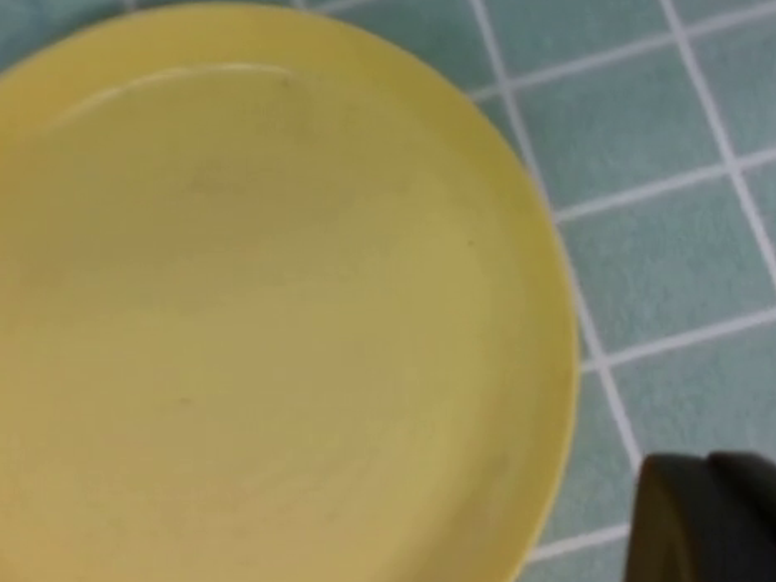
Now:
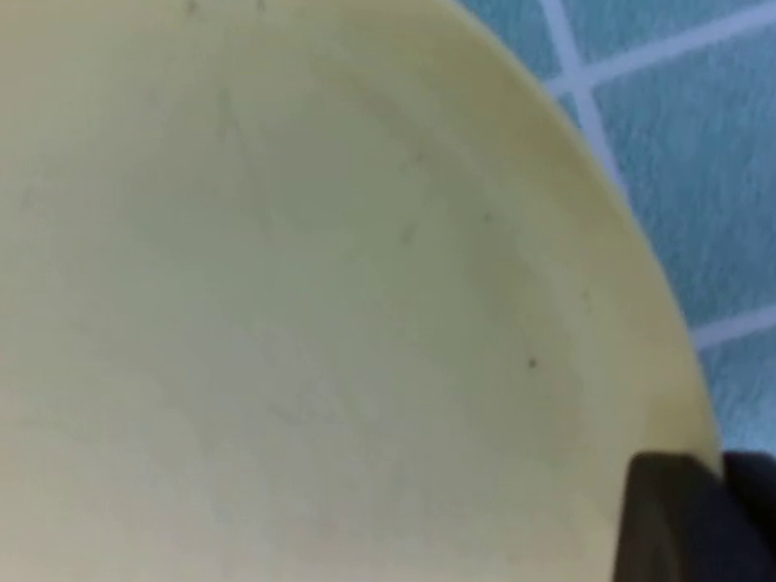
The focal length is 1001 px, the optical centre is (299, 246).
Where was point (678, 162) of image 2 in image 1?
[565, 102]
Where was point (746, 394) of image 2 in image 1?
[605, 238]
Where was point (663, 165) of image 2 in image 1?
[557, 104]
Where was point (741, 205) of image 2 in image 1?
[603, 127]
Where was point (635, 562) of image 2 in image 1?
on the gripper
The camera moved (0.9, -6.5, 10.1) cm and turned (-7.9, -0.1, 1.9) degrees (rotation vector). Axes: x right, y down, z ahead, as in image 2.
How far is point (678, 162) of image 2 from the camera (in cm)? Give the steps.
Match in image 1: (565, 102)
Lens distortion: small
Corrected for the turn = (565, 102) rotated by (7.9, 0.1, -1.9) degrees = (568, -52)
Disparity in y = -52 - 162 = -214 px
Pixels from centre = -52 - 246 = -298 px
Depth = (focal length · move down - pixels from centre · move ahead) / disparity = (1001 · (-6.5) - (-298) · 10.1) / (-214) = (-6506.5 - (-3009.8)) / (-214) = -3496.7 / (-214) = 16.3 cm
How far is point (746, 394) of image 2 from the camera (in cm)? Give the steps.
Match in image 1: (605, 238)
Lens distortion: small
Corrected for the turn = (605, 238) rotated by (7.9, 0.1, -1.9) degrees = (608, 89)
Disparity in y = 89 - 394 = -305 px
Pixels from centre = 89 - 246 = -157 px
Depth = (focal length · move down - pixels from centre · move ahead) / disparity = (1001 · (-6.5) - (-157) · 10.1) / (-305) = (-6506.5 - (-1585.7)) / (-305) = -4920.8 / (-305) = 16.1 cm
